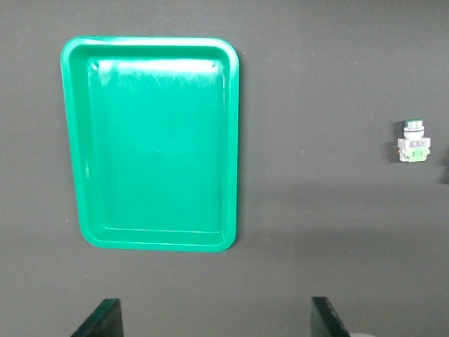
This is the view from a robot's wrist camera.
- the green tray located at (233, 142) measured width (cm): 26.2
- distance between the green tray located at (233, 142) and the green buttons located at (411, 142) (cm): 26.7
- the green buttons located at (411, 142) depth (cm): 48.1
